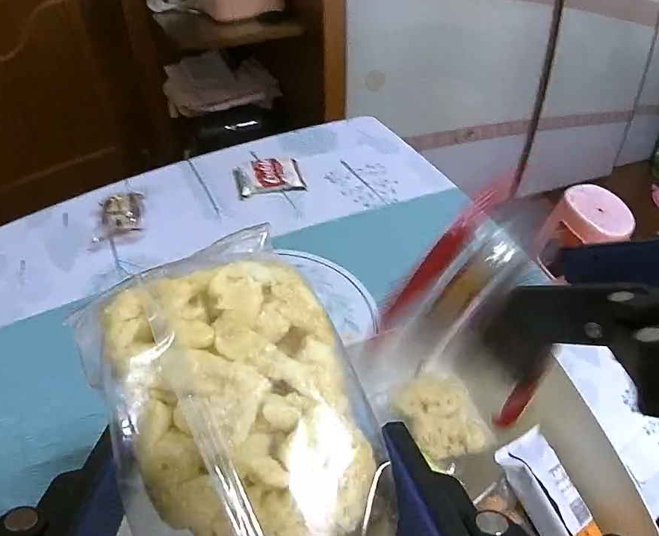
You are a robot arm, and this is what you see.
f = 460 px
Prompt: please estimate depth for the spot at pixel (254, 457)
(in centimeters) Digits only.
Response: 9.0

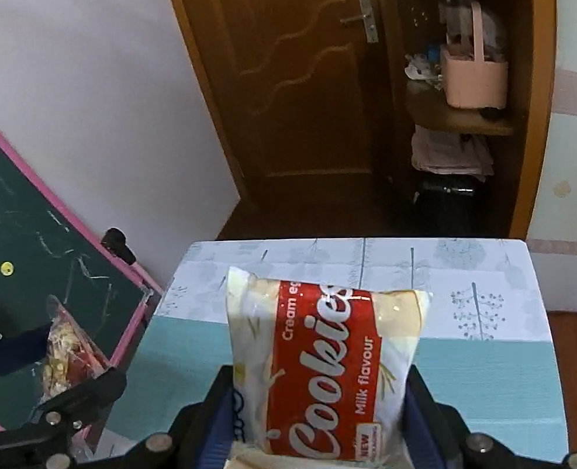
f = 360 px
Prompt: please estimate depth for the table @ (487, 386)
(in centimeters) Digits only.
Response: 36.9

